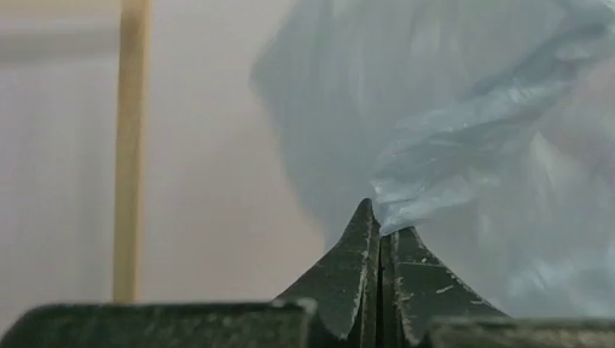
Question: What depth does the camera see the point at 92,151 at? A rough figure will do.
Answer: 698 millimetres

Question: please estimate depth for the point at 9,168
A rough figure will do.
Answer: 654 millimetres

Question: Next: the point at 88,120 or the point at 177,300, which is closer to the camera?
Answer: The point at 88,120

Question: Order the point at 219,299 and the point at 303,286 by distance to the camera: which is closest?
Answer: The point at 303,286

Question: Range to the point at 350,248? A rough figure will do.
Answer: 106 millimetres

Question: how far apart the point at 219,299 and the point at 88,120
A rough figure will do.
Answer: 343 millimetres

